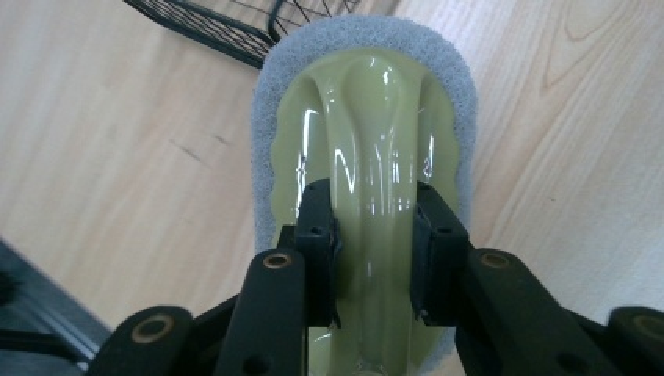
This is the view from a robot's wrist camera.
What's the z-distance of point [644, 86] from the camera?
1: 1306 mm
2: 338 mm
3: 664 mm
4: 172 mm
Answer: 4
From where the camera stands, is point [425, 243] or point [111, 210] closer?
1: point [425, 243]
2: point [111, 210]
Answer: 1
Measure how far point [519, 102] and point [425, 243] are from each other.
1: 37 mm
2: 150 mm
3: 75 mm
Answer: 2
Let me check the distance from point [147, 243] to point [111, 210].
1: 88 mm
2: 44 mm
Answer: 2
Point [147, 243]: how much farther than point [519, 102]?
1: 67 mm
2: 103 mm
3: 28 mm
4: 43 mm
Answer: 1
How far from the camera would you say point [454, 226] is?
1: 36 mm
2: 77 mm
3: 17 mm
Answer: 2
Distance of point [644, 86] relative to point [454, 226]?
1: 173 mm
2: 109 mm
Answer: 1
